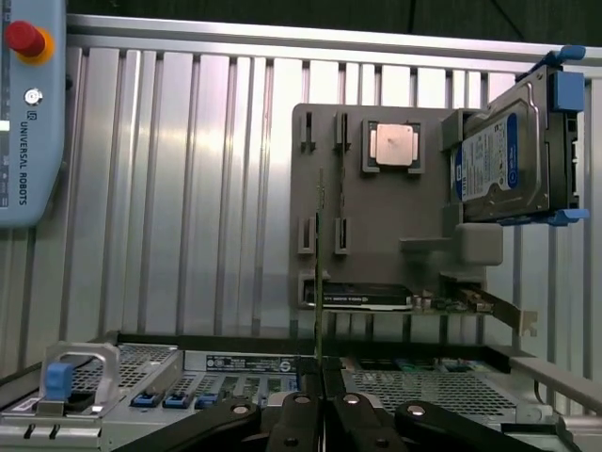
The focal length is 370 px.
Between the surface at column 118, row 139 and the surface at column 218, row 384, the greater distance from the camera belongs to the surface at column 118, row 139.
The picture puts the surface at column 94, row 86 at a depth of 15.5 inches.
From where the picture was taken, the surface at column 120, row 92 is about 15.5 inches away.
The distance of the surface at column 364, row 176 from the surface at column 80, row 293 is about 12.6 inches.
